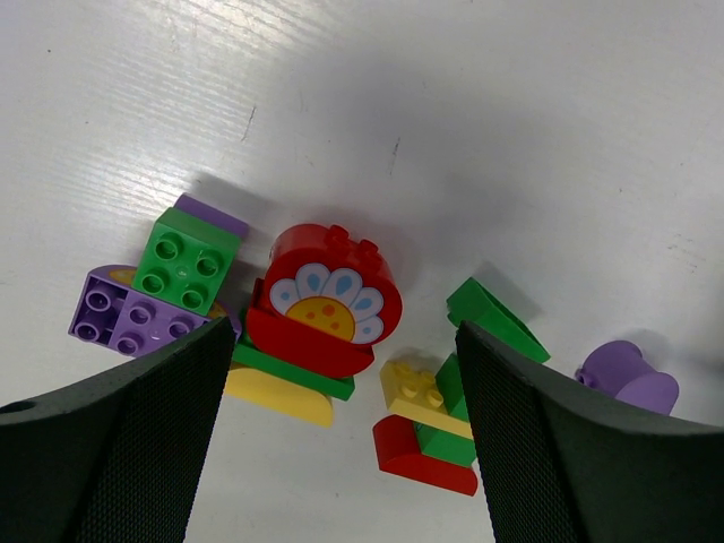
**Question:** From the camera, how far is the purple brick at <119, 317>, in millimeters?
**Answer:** Approx. 181 millimeters

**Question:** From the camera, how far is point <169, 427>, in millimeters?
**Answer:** Approx. 104 millimeters

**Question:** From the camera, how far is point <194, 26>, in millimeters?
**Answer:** Approx. 172 millimeters

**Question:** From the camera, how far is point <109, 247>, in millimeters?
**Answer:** Approx. 206 millimeters

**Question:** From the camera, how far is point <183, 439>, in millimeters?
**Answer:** Approx. 112 millimeters

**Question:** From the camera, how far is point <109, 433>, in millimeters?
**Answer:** Approx. 80 millimeters

